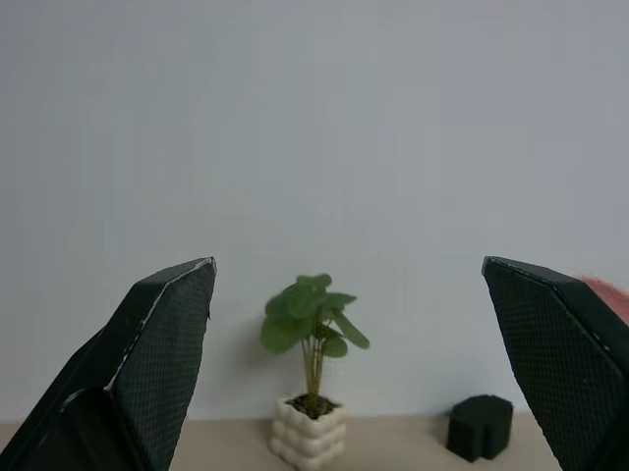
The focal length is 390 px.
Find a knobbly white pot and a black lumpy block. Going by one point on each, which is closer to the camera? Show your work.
Knobbly white pot: pixel (309, 444), depth ≈ 52.4 cm
Black lumpy block: pixel (479, 431), depth ≈ 59.3 cm
Comparison: 52.4 < 59.3
Answer: knobbly white pot
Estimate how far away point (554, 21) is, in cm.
75.6
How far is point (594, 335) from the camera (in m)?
0.064
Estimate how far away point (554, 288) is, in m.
0.074
